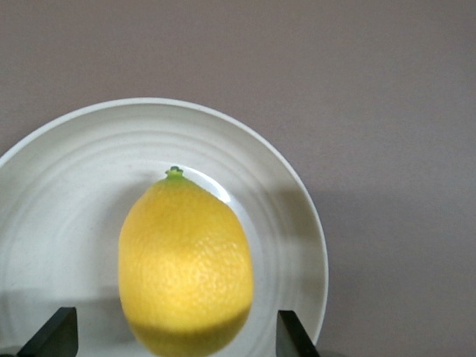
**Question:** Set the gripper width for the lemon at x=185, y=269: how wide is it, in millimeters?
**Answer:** My estimate is 69 millimeters.

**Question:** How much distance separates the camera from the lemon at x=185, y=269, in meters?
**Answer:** Somewhere near 0.133 meters.

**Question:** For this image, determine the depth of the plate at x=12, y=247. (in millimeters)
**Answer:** Maybe 165 millimeters.

